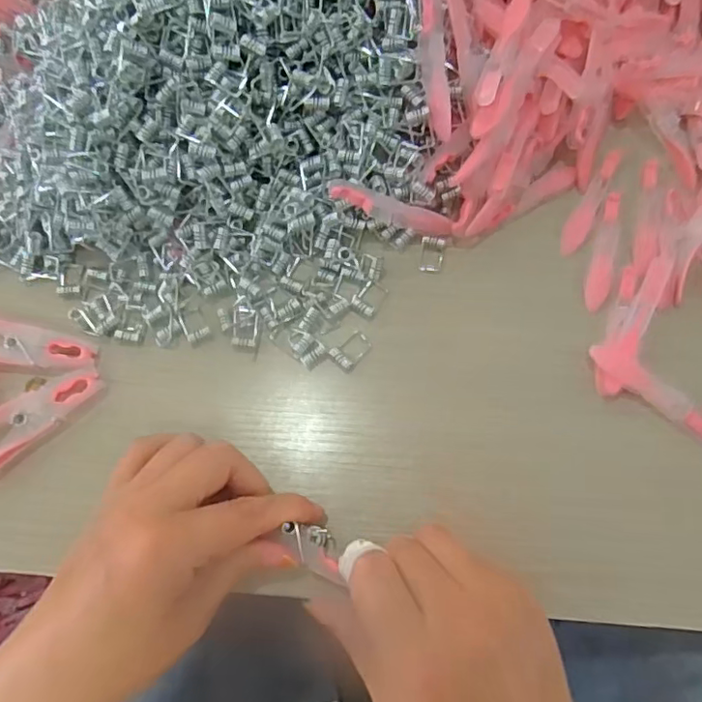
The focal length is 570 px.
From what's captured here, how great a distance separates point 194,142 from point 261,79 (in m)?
0.054

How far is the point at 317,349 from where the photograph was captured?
31.6 cm

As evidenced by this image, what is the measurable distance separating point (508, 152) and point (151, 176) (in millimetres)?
203

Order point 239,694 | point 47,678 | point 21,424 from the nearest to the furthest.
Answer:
point 47,678
point 21,424
point 239,694

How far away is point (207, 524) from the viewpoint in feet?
0.779

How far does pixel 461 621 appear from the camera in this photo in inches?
8.55

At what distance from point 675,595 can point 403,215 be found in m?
0.273

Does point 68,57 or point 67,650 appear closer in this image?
point 67,650

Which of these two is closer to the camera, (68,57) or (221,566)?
(221,566)

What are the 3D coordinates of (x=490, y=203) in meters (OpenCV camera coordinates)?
(0.081, -0.085, 0.330)

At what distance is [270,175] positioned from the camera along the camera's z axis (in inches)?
13.31

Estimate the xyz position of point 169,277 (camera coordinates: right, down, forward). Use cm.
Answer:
(-10.4, -4.3, 32.9)

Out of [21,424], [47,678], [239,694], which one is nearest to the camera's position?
[47,678]

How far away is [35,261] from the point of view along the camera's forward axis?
0.336m

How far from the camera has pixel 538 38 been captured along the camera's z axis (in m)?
0.319

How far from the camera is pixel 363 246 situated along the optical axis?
347 mm

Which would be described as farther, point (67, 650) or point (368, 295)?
point (368, 295)

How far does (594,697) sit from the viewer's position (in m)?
0.350

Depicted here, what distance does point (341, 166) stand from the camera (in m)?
0.334

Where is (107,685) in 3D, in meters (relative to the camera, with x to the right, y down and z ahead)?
(-0.097, 0.133, 0.227)

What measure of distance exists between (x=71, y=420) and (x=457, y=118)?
27.6 centimetres

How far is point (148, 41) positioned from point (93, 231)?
0.353 feet

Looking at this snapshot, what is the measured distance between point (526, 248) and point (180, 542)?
0.251 metres
